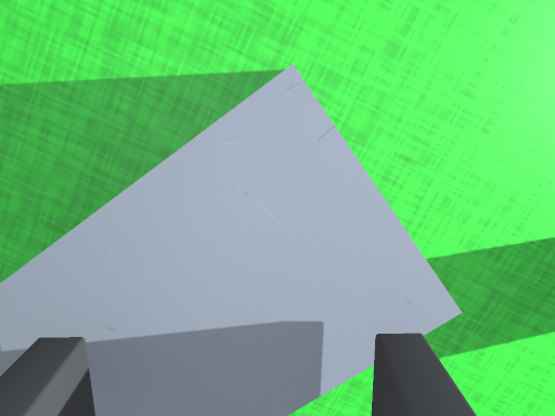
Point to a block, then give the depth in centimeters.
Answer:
(231, 272), 8.5 centimeters

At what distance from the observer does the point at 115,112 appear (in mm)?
162

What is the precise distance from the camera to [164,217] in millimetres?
83

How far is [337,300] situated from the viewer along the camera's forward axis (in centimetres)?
8.7

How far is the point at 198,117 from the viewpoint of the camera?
0.16 meters

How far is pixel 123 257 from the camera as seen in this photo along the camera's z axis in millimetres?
85

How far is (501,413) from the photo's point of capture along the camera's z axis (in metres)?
0.20

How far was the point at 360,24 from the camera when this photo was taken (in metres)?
0.15

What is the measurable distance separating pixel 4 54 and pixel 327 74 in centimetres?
11.0

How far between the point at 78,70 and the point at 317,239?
119 mm

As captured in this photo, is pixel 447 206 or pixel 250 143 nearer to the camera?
pixel 250 143

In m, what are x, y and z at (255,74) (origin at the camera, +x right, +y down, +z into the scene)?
(-0.008, -0.046, 0.158)

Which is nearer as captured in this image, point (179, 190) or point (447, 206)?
point (179, 190)

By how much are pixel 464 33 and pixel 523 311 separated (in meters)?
0.11

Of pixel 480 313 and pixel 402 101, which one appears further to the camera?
pixel 480 313

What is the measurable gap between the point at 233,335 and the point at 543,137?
0.444ft

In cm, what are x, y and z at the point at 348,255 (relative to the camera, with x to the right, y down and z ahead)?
(1.3, 0.9, 8.4)

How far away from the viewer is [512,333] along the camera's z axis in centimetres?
18.4
